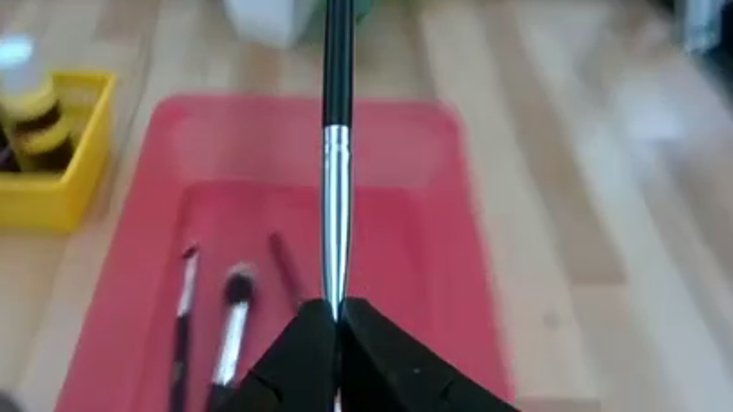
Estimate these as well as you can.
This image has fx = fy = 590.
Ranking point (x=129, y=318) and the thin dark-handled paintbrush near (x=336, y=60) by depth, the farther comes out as point (x=129, y=318).
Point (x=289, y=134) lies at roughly 38.5 cm from the camera.
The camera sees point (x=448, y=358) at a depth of 32.8 cm.
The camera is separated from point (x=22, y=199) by 34.0 cm.
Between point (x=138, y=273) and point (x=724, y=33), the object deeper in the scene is point (x=724, y=33).
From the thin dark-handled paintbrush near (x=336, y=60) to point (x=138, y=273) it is 23.4 cm.
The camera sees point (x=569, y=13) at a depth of 60.8 cm.
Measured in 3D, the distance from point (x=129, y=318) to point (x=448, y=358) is 17.5 cm.
